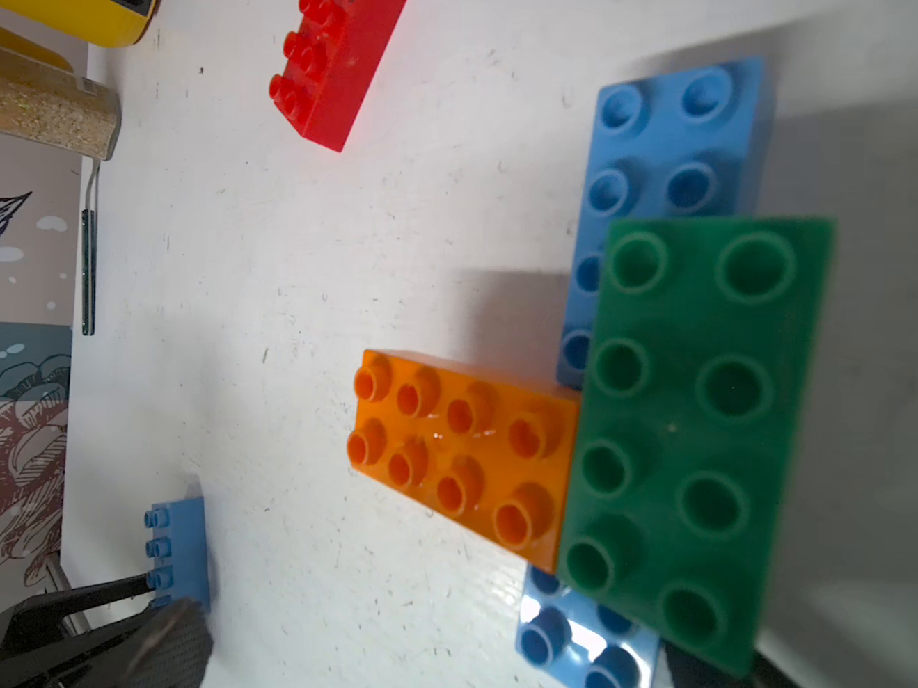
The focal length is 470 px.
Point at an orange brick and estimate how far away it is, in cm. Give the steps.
Position in the image: (465, 448)
Endpoints: (445, 516), (479, 372)
Size in pixels = √((479 - 445)² + (516 - 372)²) = 148 px
True size ≈ 3.0 cm
Distance = focal length × true size / size in pixels = 470 × 3.0 / 148 = 9.5 cm
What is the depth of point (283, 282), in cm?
22.7
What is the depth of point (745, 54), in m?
0.102
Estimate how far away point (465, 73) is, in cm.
15.4
